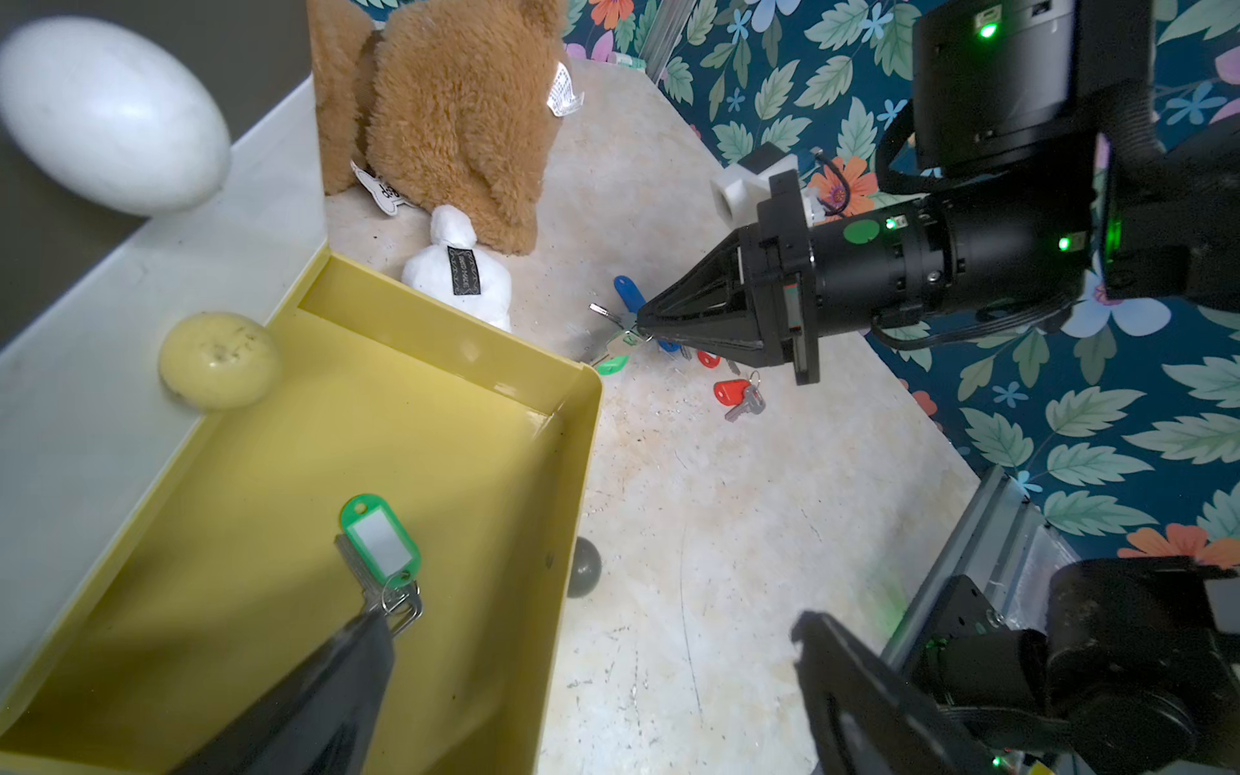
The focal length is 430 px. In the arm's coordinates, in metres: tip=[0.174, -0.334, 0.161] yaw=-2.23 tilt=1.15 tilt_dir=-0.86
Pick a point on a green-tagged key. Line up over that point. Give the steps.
Green-tagged key: at (380, 545)
Where the gripper would land: (474, 686)
Gap right in the picture ≈ -0.055 m
Gap up in the picture ≈ 0.053 m
Picture right, in the arm's axes = (cos(yaw), sin(yaw)) = (cos(-2.23), sin(-2.23)) = (-0.612, -0.790)
Picture up, in the arm's axes = (-sin(yaw), cos(yaw)) = (0.790, -0.612)
Move = gap right × picture right + gap up × picture up = -0.055 × (-0.612, -0.790) + 0.053 × (0.790, -0.612) = (0.076, 0.011) m
Target = tip + move = (0.174, -0.334) + (0.076, 0.011) = (0.250, -0.323) m
Distance to move = √(0.076² + 0.011²) = 0.077 m
Lined up to begin with (within 0.02 m)? 0.077 ≥ 0.02, so no
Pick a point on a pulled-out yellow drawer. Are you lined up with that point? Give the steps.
Pulled-out yellow drawer: at (577, 468)
Where the gripper would land: (474, 686)
Gap right in the picture ≈ 0.032 m
Gap up in the picture ≈ 0.092 m
Picture right, in the arm's axes = (cos(yaw), sin(yaw)) = (cos(-2.23), sin(-2.23)) = (-0.612, -0.790)
Picture up, in the arm's axes = (-sin(yaw), cos(yaw)) = (0.790, -0.612)
Move = gap right × picture right + gap up × picture up = 0.032 × (-0.612, -0.790) + 0.092 × (0.790, -0.612) = (0.053, -0.082) m
Target = tip + move = (0.174, -0.334) + (0.053, -0.082) = (0.227, -0.416) m
Distance to move = √(0.053² + (-0.082)²) = 0.098 m
Lined up (within 0.02 m)? 0.098 ≥ 0.02, so no
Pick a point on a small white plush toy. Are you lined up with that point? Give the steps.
Small white plush toy: at (463, 283)
Where the gripper would land: (474, 686)
Gap right in the picture ≈ -0.048 m
Gap up in the picture ≈ 0.198 m
Picture right, in the arm's axes = (cos(yaw), sin(yaw)) = (cos(-2.23), sin(-2.23)) = (-0.612, -0.790)
Picture up, in the arm's axes = (-sin(yaw), cos(yaw)) = (0.790, -0.612)
Move = gap right × picture right + gap up × picture up = -0.048 × (-0.612, -0.790) + 0.198 × (0.790, -0.612) = (0.186, -0.083) m
Target = tip + move = (0.174, -0.334) + (0.186, -0.083) = (0.360, -0.417) m
Distance to move = √(0.186² + (-0.083)²) = 0.204 m
Lined up (within 0.02 m)? 0.204 ≥ 0.02, so no
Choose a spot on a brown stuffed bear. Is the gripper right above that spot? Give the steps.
Brown stuffed bear: at (457, 115)
Where the gripper would land: (474, 686)
Gap right in the picture ≈ -0.075 m
Gap up in the picture ≈ 0.283 m
Picture right, in the arm's axes = (cos(yaw), sin(yaw)) = (cos(-2.23), sin(-2.23)) = (-0.612, -0.790)
Picture up, in the arm's axes = (-sin(yaw), cos(yaw)) = (0.790, -0.612)
Move = gap right × picture right + gap up × picture up = -0.075 × (-0.612, -0.790) + 0.283 × (0.790, -0.612) = (0.269, -0.114) m
Target = tip + move = (0.174, -0.334) + (0.269, -0.114) = (0.443, -0.448) m
Distance to move = √(0.269² + (-0.114)²) = 0.292 m
Lined up (within 0.02 m)? 0.292 ≥ 0.02, so no
